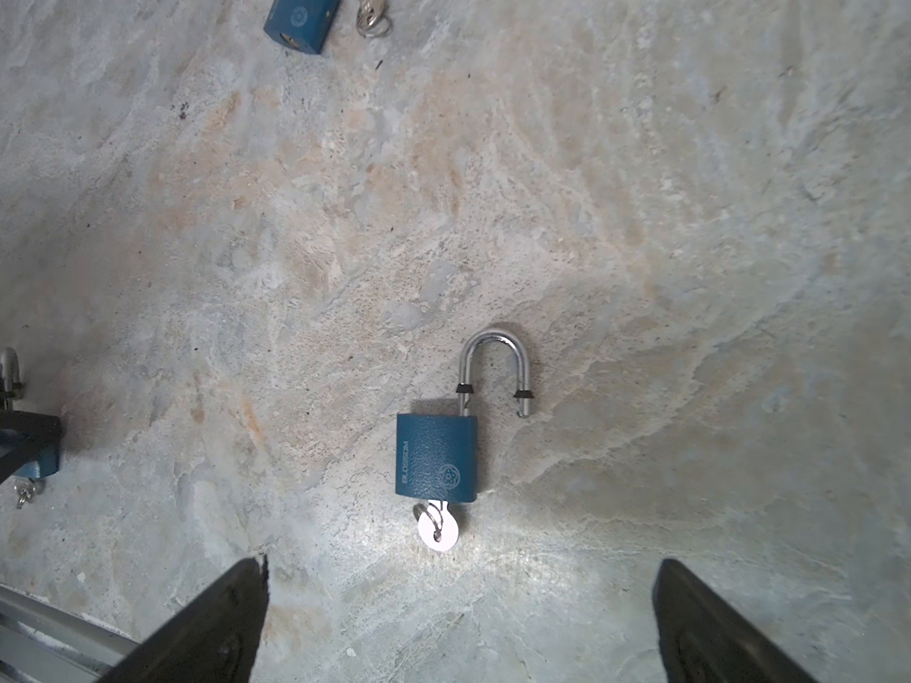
1. Suppose one were moved onto the camera's line of sight to the other, both keeping their distances. Which of the small key at (25, 493) or the keyed blue padlock at (436, 456) would do the blocking?
A) the keyed blue padlock B) the small key
A)
2. If I poke the right side of the keyed blue padlock at (436, 456), as seen in the image, does it move closer to the small key at (25, 493)?
A) yes B) no
A)
3. A vertical line sweeps across the photo from left to right. Which does it reach last, the small key at (25, 493) or the keyed blue padlock at (436, 456)?
A) the keyed blue padlock B) the small key
A)
